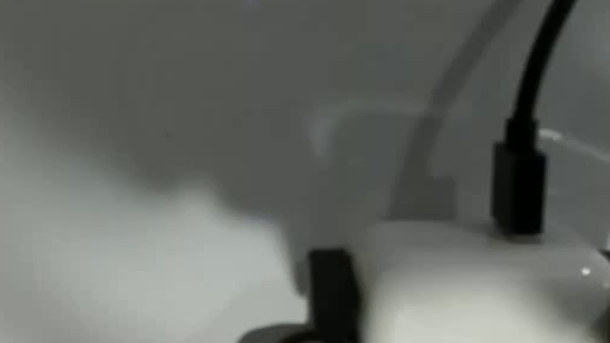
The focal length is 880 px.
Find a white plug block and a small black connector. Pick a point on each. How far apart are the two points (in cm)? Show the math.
White plug block: pixel (486, 316), depth ≈ 14.3 cm
Small black connector: pixel (517, 154), depth ≈ 15.9 cm
Difference across the image ≈ 2.9 cm
Depth difference = 15.9 - 14.3 = 1.6 cm
Total distance = √(difference across the image² + depth difference²) = √(2.9² + 1.6²) = 3.3 cm
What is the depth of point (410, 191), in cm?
17.7
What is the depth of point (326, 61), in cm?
17.2
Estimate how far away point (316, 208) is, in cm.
17.9
